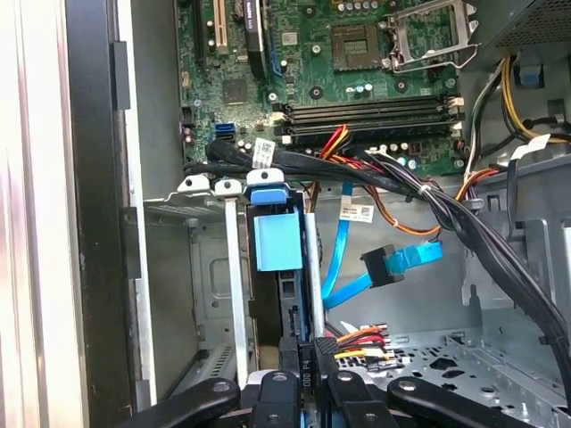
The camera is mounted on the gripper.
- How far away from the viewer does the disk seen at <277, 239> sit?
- 16.6 centimeters
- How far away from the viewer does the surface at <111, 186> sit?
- 15.1 centimeters
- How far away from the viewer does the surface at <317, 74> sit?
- 31.2 centimeters
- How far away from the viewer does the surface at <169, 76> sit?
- 29.0 centimeters
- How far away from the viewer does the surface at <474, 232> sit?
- 21.9 centimeters
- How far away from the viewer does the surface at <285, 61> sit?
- 30.1 centimeters
